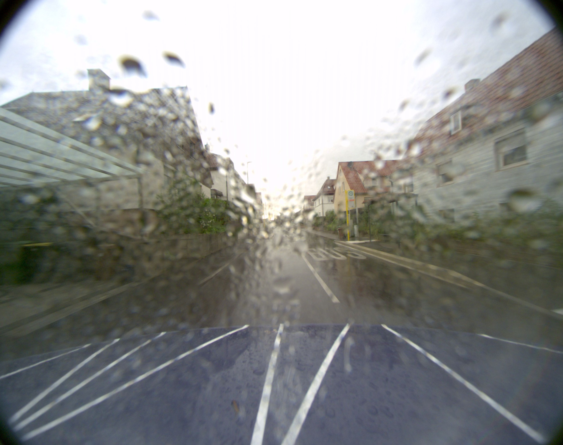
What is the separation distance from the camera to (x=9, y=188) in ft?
17.6

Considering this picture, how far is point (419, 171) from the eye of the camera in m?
12.1

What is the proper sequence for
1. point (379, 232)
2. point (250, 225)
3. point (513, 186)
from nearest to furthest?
point (513, 186)
point (379, 232)
point (250, 225)

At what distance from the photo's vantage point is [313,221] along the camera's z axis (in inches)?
1747

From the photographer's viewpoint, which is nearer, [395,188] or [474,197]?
[474,197]

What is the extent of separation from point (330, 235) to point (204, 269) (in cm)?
1730

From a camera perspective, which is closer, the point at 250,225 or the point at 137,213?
the point at 137,213

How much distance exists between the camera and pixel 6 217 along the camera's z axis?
21.3ft

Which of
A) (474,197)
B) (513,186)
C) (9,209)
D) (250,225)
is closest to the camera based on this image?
(9,209)

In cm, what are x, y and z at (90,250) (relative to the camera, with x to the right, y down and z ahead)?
(-524, 71, 539)

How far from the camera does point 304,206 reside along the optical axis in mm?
73281

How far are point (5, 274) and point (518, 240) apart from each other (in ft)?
45.7

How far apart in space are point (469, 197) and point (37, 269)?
15.3 meters

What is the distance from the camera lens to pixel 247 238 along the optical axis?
2077 cm

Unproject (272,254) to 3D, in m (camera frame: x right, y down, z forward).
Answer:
(-0.55, 1.62, 10.61)

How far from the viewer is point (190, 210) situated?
31.7 feet

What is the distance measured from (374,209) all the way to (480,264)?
1093 centimetres

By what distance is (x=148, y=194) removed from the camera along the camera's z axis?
8.68 meters

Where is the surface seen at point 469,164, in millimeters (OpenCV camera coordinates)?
(8419, -2701, 8916)

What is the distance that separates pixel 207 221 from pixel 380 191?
20.2m

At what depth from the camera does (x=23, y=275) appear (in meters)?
4.93

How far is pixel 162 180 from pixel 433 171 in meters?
14.4

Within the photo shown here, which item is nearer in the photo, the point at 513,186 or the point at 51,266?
the point at 51,266
